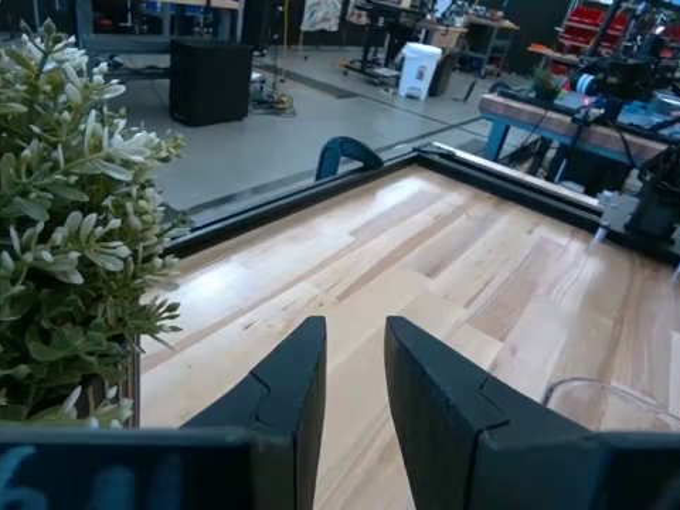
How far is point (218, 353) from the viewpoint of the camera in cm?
33.5

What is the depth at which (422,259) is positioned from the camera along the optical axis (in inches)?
20.52

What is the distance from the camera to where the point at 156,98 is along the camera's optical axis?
3680mm

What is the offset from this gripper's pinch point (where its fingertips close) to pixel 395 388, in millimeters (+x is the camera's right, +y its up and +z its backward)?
(6, -7, 17)

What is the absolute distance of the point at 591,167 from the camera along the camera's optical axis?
1.785 metres

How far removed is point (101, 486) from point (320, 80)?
5658mm

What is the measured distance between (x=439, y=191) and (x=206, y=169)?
231.3cm

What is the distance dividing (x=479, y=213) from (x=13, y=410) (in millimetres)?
641

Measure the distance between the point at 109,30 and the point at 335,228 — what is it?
3386mm

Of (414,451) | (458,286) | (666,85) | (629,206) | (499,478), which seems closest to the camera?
(499,478)

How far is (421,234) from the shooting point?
0.575 m

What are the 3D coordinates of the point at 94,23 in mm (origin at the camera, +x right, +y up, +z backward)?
(-1661, 1565, -3009)

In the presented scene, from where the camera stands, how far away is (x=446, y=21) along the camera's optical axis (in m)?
4.918

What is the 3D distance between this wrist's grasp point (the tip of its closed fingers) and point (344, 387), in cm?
23.6

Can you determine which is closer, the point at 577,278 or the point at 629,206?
the point at 577,278

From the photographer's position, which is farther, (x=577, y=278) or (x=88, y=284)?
(x=577, y=278)

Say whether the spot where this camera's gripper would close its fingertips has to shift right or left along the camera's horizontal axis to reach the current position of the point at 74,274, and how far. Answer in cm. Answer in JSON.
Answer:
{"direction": "left", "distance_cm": 7.4}

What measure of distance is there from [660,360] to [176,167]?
267.8 cm

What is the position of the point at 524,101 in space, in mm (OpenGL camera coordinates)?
(687, 573, -1743)

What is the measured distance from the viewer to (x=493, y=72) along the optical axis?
5.058 meters

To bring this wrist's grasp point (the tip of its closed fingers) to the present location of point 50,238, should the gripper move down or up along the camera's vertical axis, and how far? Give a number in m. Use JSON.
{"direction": "up", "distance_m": 0.024}

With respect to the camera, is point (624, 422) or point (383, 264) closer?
point (624, 422)

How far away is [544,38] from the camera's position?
443.5 cm

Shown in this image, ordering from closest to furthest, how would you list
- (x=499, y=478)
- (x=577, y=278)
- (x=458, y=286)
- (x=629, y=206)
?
(x=499, y=478), (x=458, y=286), (x=577, y=278), (x=629, y=206)

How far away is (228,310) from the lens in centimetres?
37.7

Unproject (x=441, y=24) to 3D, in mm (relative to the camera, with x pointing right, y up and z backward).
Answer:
(1071, 2447, -4930)

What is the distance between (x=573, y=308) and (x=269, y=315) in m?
0.327
